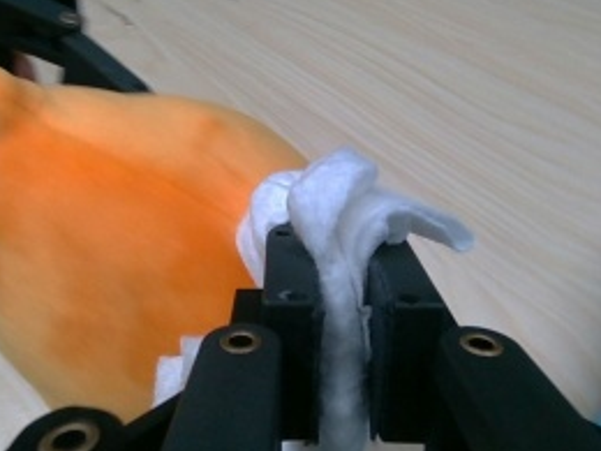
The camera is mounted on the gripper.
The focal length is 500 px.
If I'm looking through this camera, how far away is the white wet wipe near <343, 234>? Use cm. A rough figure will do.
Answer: 9 cm.
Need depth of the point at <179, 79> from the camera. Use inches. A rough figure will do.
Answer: 13 in.
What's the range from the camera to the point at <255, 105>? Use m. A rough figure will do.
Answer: 0.32 m.
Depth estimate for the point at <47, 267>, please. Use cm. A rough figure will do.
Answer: 11 cm.
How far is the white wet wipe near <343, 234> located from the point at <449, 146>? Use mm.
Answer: 213 mm.
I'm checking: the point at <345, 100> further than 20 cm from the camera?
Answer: Yes.
